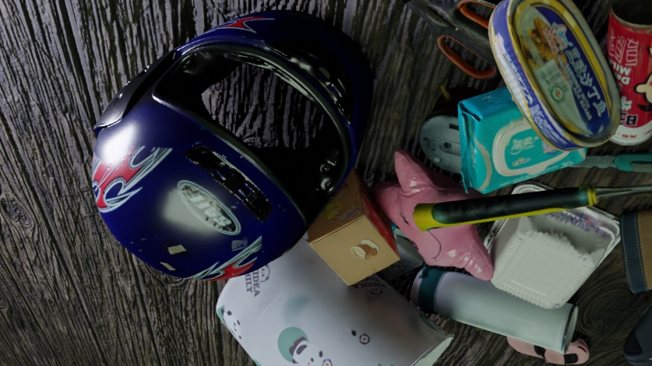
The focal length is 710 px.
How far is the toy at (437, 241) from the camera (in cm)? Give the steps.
Opposite edges: (372, 188), (493, 269)
Physical span across the line of sight ≈ 17.5 cm
Span in pixels = √((493 - 372)² + (269 - 188)²) = 146 px
Depth = focal length · physical span / span in pixels = 710 · 17.5 / 146 = 85.1 cm
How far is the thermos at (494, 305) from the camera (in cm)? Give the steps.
Opposite edges: (412, 283), (574, 331)
Physical span across the line of sight ≈ 22.8 cm
Span in pixels = √((574 - 412)² + (331 - 283)²) = 169 px
Depth = focal length · physical span / span in pixels = 710 · 22.8 / 169 = 95.8 cm
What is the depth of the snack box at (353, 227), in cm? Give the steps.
Opposite edges: (347, 176), (399, 260)
Physical span across the line of sight ≈ 12.2 cm
Span in pixels = √((399 - 347)² + (260 - 176)²) = 99 px
Depth = focal length · physical span / span in pixels = 710 · 12.2 / 99 = 87.5 cm
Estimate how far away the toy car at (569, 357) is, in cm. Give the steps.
Opposite edges: (509, 345), (588, 345)
Physical span across the line of sight ≈ 11.5 cm
Span in pixels = 588 - 509 = 79 px
Depth = focal length · physical span / span in pixels = 710 · 11.5 / 79 = 103.4 cm
